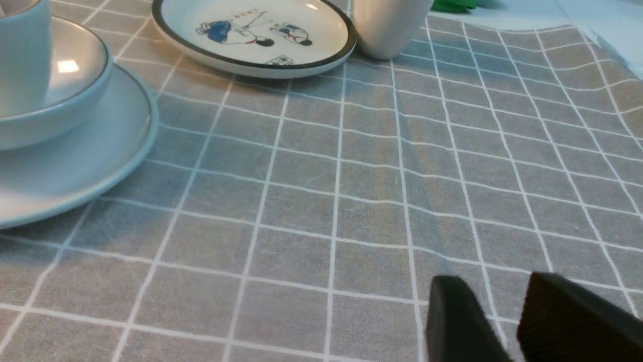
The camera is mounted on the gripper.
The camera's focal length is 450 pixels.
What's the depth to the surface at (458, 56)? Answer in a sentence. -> The camera's distance to the surface at (458, 56) comes out to 0.510 m.
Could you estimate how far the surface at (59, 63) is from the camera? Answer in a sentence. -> The surface at (59, 63) lies at roughly 0.293 m from the camera.
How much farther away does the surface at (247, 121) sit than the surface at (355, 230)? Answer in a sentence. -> With the surface at (355, 230) set to zero depth, the surface at (247, 121) sits at 0.060 m.
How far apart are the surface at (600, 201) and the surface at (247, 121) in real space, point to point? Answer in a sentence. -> The distance separating the surface at (600, 201) and the surface at (247, 121) is roughly 0.288 m.
